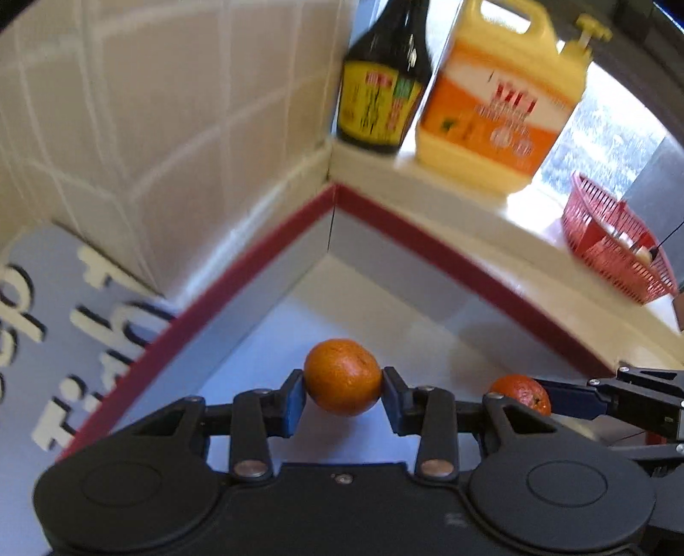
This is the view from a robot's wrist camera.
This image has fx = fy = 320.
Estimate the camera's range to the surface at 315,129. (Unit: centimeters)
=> About 28.0 centimeters from the camera.
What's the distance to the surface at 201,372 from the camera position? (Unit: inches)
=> Approximately 6.5 inches.
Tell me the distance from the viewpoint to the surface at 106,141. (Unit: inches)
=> Close to 3.4 inches.
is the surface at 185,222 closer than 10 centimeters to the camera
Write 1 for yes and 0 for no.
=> 0
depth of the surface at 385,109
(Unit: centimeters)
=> Close to 26.7 centimeters.
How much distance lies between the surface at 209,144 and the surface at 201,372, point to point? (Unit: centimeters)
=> Estimated: 13.0 centimeters.
